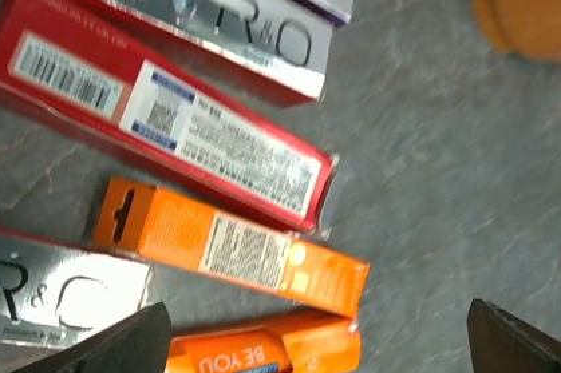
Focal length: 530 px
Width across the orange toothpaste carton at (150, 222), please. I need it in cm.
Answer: 3.5 cm
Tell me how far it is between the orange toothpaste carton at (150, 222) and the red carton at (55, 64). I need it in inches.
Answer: 3.3 in
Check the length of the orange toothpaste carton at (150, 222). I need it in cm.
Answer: 17.4 cm
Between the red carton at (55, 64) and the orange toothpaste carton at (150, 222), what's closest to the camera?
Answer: the red carton
